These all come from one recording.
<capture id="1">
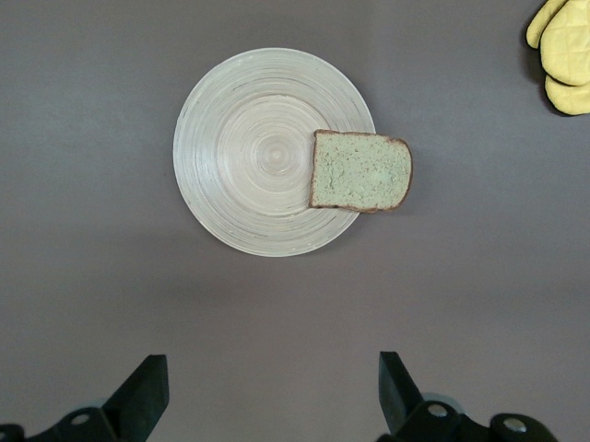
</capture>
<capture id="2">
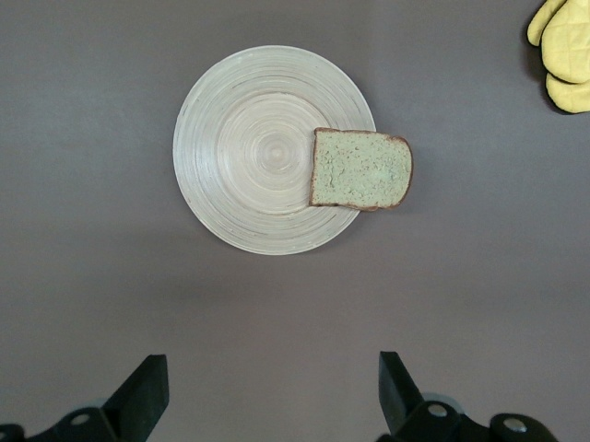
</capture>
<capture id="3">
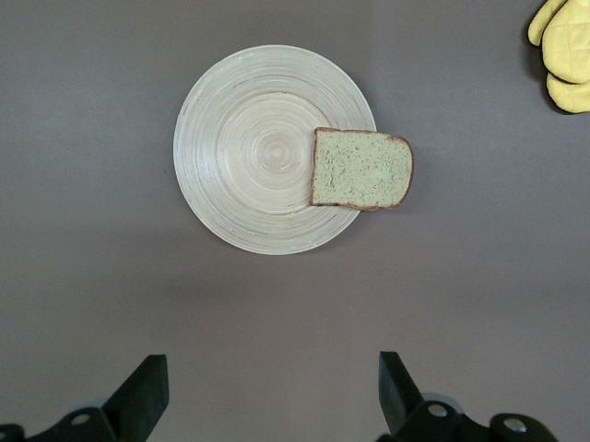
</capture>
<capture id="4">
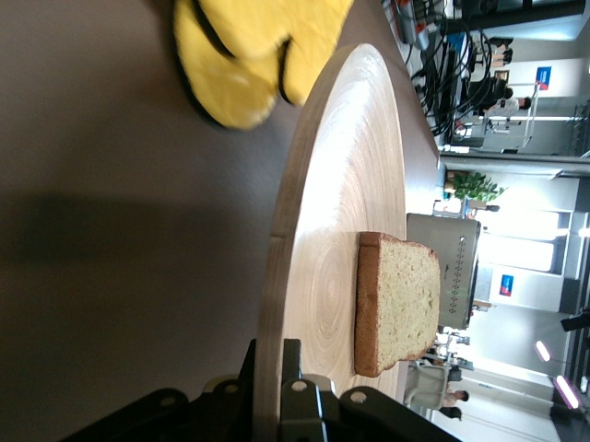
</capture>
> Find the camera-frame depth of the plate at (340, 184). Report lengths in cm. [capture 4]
23.9 cm
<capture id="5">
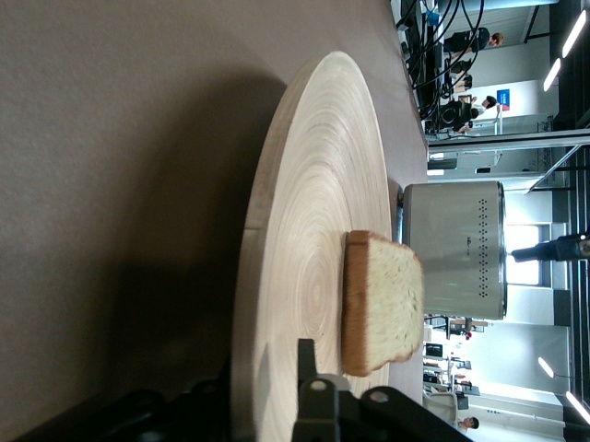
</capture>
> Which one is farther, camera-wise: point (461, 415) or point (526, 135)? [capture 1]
point (526, 135)
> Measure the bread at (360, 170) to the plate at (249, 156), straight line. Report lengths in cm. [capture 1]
17.2 cm
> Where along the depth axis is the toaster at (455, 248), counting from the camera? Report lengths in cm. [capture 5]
61.5 cm
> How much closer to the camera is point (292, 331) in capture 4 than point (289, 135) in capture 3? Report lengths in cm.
35.9 cm
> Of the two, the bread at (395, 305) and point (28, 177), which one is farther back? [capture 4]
the bread at (395, 305)
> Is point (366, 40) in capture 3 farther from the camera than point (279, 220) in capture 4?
yep
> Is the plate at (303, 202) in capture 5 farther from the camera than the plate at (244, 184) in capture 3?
nope
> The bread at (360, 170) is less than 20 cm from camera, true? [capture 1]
nope
